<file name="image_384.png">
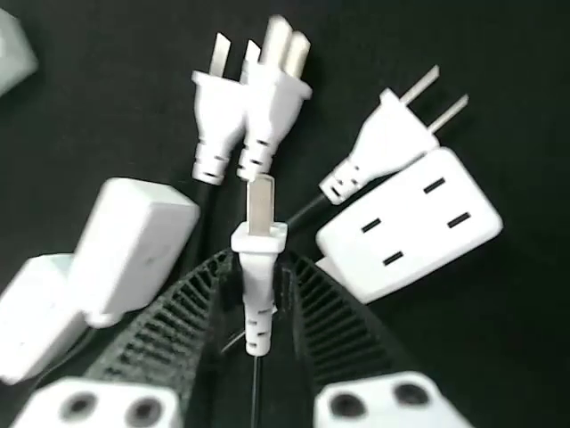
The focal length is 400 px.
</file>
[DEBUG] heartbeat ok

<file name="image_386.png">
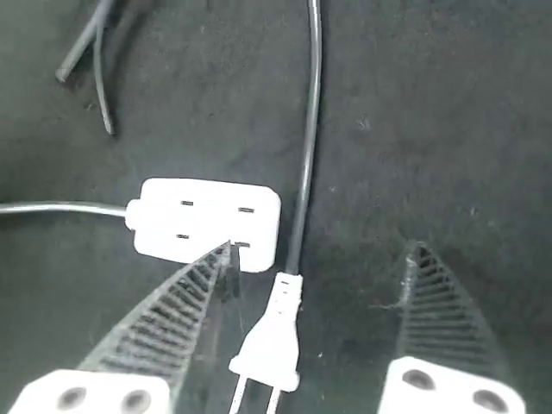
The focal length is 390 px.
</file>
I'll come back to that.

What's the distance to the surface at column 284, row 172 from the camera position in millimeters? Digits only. 147
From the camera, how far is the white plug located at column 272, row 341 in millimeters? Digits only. 132
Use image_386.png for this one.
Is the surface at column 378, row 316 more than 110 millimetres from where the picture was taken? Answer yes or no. Yes
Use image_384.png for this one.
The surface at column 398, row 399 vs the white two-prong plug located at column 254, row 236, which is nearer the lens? surface at column 398, row 399
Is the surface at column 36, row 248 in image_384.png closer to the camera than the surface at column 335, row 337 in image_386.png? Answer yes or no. No
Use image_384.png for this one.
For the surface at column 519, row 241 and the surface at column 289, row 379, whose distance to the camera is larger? surface at column 289, row 379
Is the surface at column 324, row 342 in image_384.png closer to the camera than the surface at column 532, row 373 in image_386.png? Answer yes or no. Yes
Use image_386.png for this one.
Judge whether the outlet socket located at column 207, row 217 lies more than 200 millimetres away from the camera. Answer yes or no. No
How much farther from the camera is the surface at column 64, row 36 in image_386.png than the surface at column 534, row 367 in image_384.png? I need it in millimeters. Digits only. 44
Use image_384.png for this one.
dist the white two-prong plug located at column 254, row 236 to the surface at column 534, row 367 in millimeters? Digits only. 91
